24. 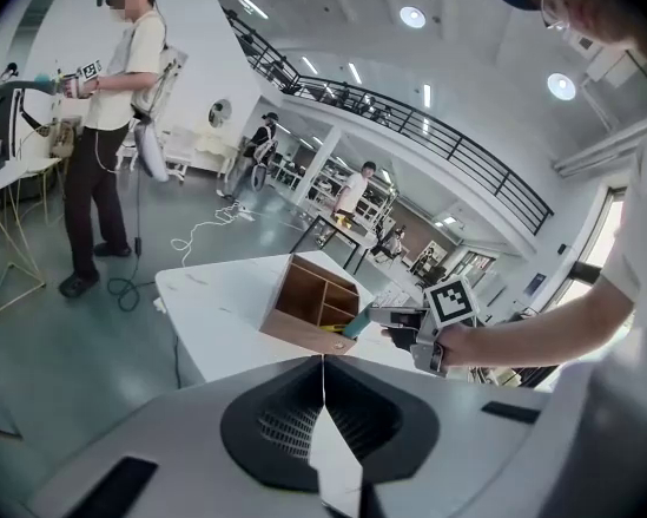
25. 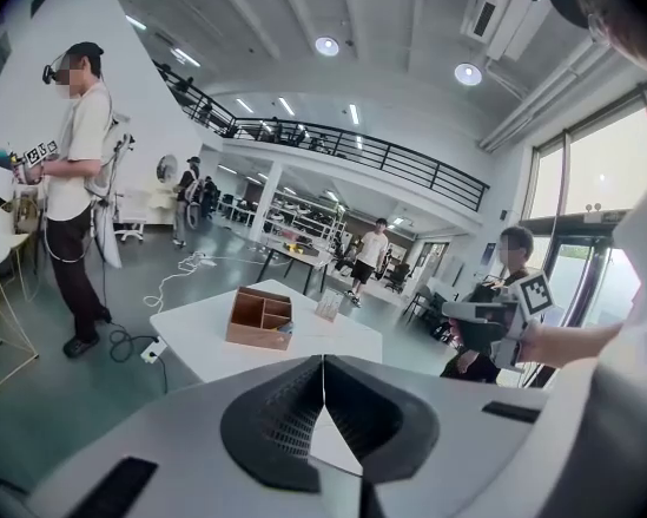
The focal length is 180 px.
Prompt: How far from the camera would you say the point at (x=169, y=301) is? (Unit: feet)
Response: Approx. 4.5 ft

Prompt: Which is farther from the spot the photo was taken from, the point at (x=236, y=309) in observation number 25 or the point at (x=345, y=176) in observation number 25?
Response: The point at (x=345, y=176) in observation number 25

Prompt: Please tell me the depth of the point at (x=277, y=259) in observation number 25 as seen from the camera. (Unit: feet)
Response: Approx. 13.4 ft

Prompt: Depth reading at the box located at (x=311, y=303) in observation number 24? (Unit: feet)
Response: Approx. 1.4 ft

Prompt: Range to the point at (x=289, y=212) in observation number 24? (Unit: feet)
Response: Approx. 12.6 ft

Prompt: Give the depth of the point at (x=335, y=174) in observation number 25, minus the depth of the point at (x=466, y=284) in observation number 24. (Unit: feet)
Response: 12.3 ft

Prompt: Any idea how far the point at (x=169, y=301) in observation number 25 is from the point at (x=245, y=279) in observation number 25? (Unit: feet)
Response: Approx. 4.0 ft

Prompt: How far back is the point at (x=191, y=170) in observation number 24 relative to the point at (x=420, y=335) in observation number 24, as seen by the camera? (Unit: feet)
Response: Approx. 8.5 ft

